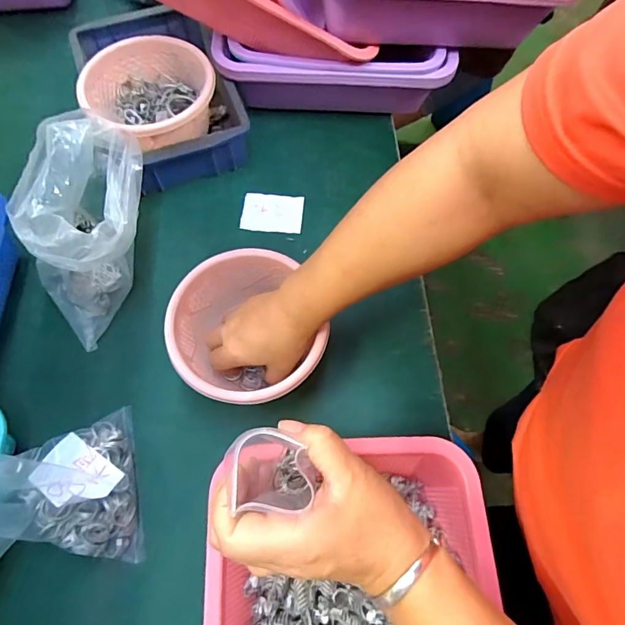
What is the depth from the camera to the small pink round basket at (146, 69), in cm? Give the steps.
Edge pixels: (75, 91), (215, 91)
Real size across the view: about 16.4 cm
Apparent size = 215 - 75 = 140 px
Focal length: about 430 px
Depth = focal length * real size / apparent size = 430 * 16.4 / 140 = 50.4 cm
